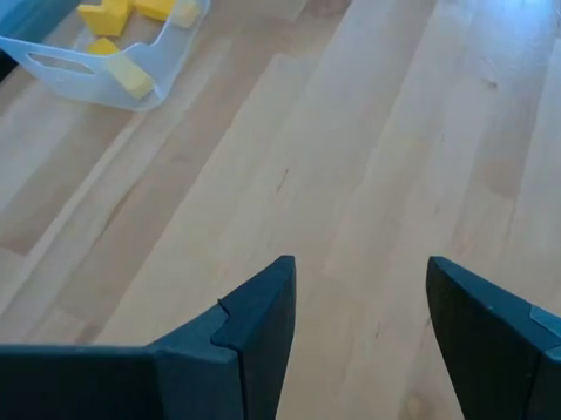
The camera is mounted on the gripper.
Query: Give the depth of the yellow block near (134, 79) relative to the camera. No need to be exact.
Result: Approx. 336 mm.
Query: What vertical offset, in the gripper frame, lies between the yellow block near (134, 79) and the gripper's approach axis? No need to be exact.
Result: Up by 52 mm.
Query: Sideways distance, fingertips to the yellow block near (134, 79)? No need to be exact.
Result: Left by 180 mm.
